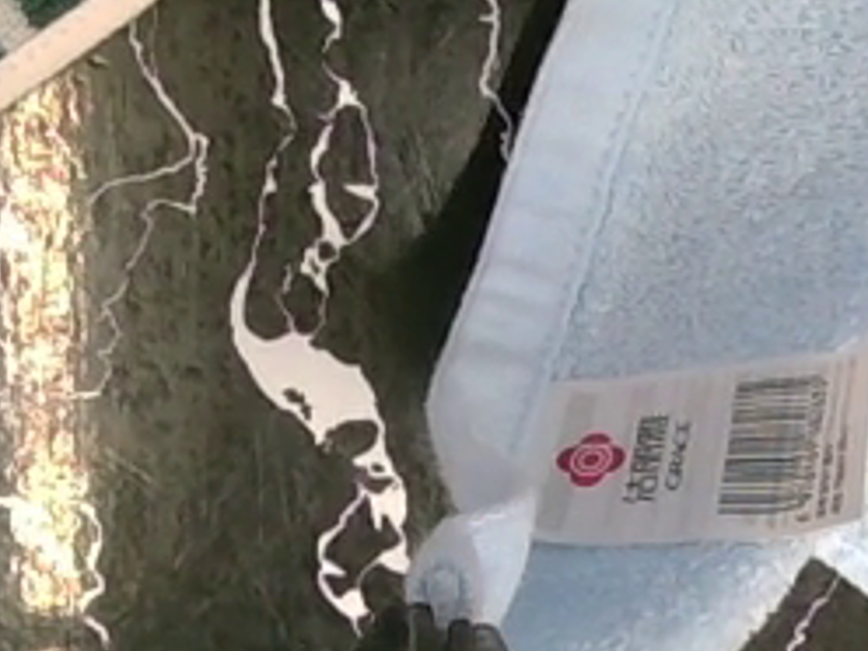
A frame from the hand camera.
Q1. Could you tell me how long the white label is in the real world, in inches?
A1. 2.0 inches.

